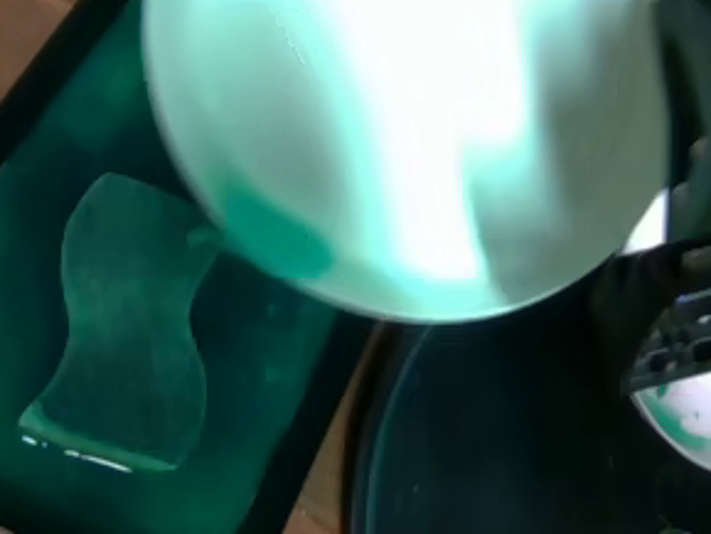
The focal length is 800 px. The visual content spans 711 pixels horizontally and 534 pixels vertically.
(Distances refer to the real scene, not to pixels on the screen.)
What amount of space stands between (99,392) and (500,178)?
0.620ft

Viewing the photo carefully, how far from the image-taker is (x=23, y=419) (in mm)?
321

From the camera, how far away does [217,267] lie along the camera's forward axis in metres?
0.376

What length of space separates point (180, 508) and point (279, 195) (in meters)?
0.148

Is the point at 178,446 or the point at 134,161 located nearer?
the point at 178,446

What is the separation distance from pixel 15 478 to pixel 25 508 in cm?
1.3

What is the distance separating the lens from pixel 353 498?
1.204 ft

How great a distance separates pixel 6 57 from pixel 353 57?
19.8 centimetres

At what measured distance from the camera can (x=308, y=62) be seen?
0.837 ft

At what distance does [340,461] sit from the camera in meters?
0.376

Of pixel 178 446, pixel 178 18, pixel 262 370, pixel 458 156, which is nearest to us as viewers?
pixel 178 18

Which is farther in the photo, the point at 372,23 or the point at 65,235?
the point at 65,235

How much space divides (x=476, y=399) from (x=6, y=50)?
285 millimetres

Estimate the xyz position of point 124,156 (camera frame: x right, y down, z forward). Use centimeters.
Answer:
(-10.9, -5.2, 37.3)

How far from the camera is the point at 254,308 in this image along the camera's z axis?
37.8 centimetres

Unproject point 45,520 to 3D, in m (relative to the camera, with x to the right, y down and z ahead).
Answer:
(-0.127, 0.103, 0.316)

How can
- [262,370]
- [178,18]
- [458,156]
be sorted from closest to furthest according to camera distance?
1. [178,18]
2. [458,156]
3. [262,370]

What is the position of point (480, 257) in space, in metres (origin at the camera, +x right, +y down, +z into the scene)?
(0.043, -0.003, 0.278)

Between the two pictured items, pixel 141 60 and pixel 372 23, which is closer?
pixel 372 23

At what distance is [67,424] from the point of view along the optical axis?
32.8 cm

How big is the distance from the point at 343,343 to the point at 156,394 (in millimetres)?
95

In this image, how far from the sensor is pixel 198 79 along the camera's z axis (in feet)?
0.835

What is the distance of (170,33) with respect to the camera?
0.244 metres
